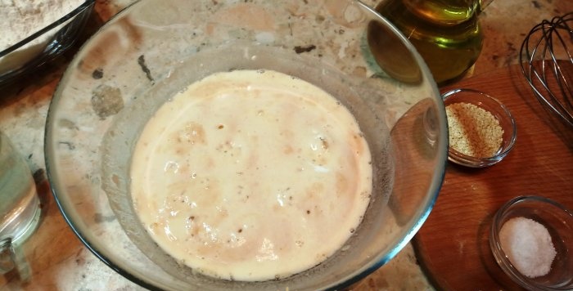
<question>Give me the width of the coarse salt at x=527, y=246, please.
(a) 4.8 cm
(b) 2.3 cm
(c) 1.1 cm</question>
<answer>(a) 4.8 cm</answer>
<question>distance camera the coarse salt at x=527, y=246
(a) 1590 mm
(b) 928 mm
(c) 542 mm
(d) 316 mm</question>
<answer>(c) 542 mm</answer>
